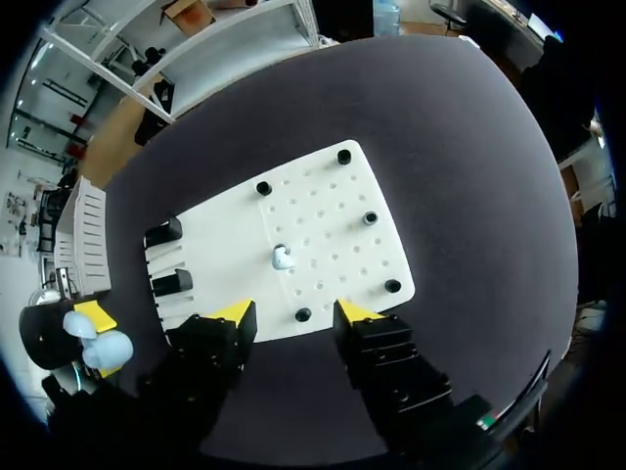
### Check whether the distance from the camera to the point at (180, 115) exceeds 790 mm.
Yep

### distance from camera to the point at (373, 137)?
About 190 mm.

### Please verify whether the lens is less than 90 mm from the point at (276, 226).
Nope

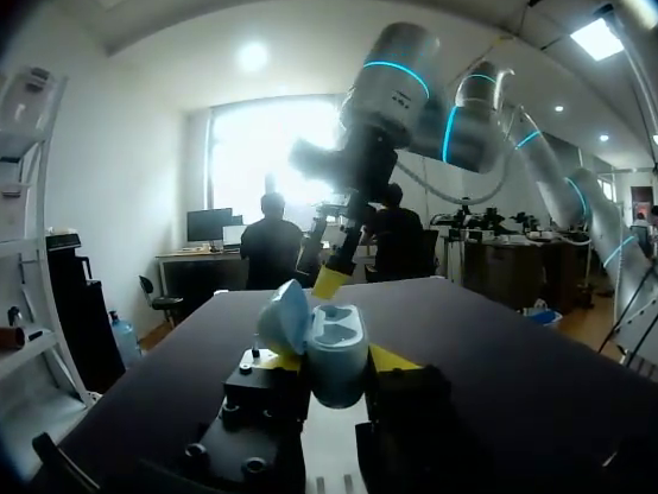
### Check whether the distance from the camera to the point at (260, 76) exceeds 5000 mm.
Nope

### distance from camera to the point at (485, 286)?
About 1732 mm.

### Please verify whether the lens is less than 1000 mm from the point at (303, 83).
Nope

